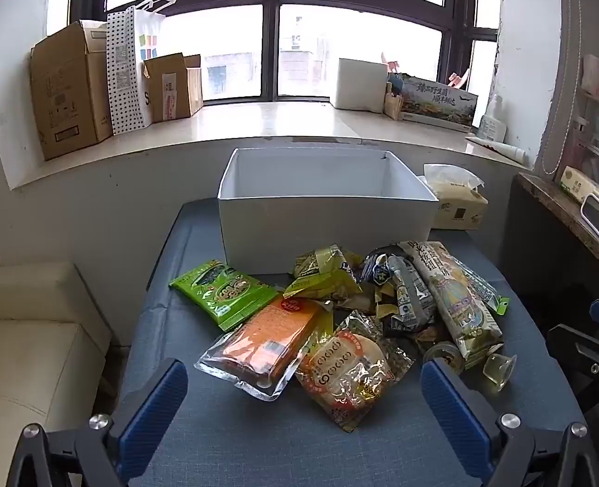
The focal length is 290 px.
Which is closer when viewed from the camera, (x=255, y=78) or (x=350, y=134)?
(x=350, y=134)

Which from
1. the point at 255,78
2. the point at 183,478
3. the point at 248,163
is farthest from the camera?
the point at 255,78

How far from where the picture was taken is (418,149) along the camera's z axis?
56.5 cm

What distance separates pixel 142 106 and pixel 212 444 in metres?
0.834

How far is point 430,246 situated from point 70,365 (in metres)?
0.853

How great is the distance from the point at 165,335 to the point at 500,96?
3.455ft

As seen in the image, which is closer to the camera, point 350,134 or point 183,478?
point 183,478

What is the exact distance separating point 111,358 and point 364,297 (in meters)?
1.023

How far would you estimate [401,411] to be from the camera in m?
0.234

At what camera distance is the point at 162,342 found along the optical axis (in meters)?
0.294

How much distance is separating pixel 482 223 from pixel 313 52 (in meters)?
0.836

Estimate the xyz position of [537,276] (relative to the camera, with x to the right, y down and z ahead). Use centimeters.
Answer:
(99.5, 10.1, 87.5)

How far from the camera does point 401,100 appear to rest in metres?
0.741

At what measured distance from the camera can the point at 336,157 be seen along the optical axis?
51.1 centimetres

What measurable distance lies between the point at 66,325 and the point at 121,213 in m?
0.397

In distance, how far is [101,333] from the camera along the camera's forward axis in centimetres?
72.2

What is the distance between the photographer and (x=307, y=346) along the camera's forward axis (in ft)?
0.872

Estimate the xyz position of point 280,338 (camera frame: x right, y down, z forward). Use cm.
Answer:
(-1.8, 9.0, 26.2)

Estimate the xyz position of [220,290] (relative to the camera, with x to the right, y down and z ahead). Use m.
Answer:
(-0.096, 0.055, 0.331)

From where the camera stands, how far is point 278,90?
38.47 inches

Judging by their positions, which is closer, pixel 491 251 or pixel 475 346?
pixel 475 346

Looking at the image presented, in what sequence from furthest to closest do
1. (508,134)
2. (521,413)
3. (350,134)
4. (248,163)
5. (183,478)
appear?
(508,134) > (350,134) > (248,163) > (521,413) > (183,478)

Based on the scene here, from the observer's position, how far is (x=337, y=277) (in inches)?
12.53
